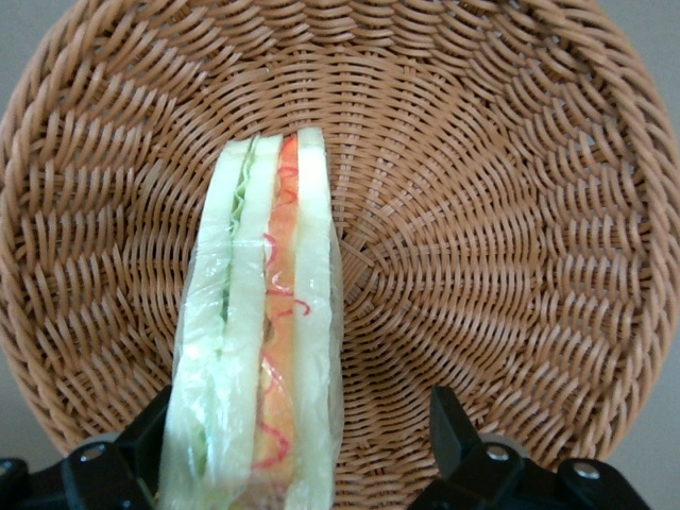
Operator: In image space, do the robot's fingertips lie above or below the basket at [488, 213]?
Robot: Below.
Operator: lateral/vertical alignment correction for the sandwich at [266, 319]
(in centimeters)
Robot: Left by 1.3 centimeters / up by 3.8 centimeters.
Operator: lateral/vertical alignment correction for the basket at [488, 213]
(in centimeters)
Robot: Right by 8.6 centimeters / up by 6.8 centimeters.
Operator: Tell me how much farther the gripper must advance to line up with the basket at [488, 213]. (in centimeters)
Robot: 5.6 centimeters.
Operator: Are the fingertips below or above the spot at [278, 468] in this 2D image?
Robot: Above.
